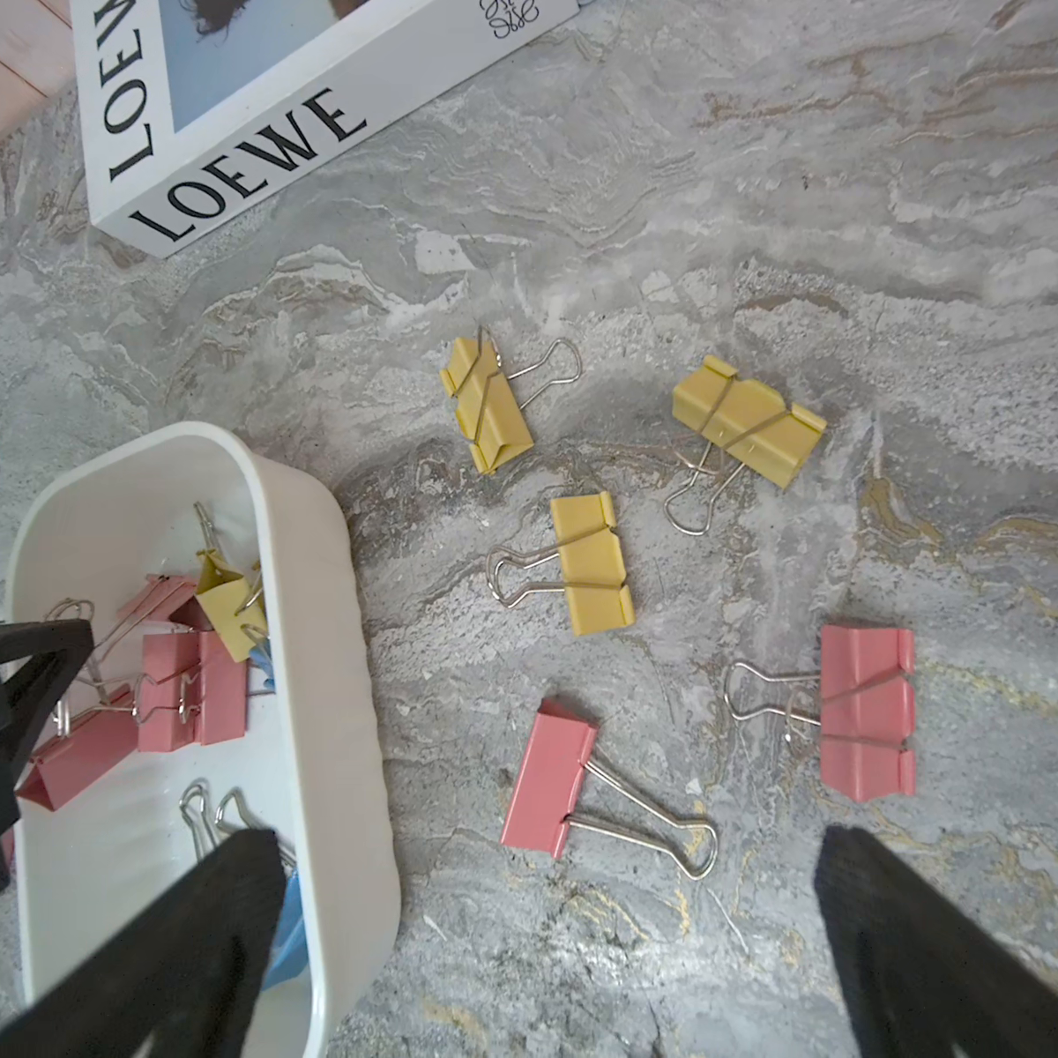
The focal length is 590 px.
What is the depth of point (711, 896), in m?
0.22
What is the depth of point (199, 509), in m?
0.32
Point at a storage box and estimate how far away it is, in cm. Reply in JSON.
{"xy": [227, 93], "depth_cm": 29.1}
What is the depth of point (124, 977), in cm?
6.2
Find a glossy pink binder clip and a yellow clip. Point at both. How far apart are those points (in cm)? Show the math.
Glossy pink binder clip: pixel (544, 813), depth ≈ 23.4 cm
Yellow clip: pixel (732, 409), depth ≈ 21.5 cm
Gap across the image ≈ 16.1 cm
Depth gap = 23.4 − 21.5 = 1.9 cm
Straight-line distance = √(gap across the image² + depth gap²) = √(16.1² + 1.9²) = 16.2 cm
